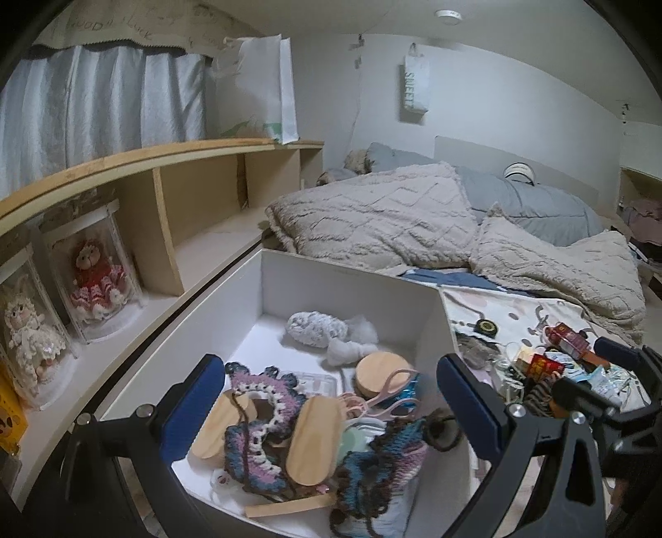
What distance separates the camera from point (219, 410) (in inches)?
8.71

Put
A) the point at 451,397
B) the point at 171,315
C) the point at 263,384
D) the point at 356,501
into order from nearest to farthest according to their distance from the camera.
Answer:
the point at 451,397 < the point at 356,501 < the point at 263,384 < the point at 171,315

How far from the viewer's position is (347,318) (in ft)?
1.223

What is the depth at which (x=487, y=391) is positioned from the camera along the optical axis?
7.4 centimetres

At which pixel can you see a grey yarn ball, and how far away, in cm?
(316, 329), 34.3 cm

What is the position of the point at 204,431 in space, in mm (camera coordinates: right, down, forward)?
(-123, 147, 200)

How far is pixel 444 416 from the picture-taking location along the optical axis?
185 millimetres

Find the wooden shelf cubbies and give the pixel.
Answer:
(165, 195)

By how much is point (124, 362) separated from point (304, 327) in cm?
31.6

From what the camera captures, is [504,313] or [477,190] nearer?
[504,313]

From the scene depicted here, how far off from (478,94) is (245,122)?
1103 mm

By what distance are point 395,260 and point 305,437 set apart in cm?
47.8

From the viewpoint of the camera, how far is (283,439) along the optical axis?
0.682ft

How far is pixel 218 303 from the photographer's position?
0.270m

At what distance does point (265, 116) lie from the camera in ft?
2.060

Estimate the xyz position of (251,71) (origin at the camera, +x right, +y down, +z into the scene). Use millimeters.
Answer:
(-232, -641, 541)

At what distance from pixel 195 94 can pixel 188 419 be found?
0.961m

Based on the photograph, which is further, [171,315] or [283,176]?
[283,176]

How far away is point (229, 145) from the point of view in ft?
1.600
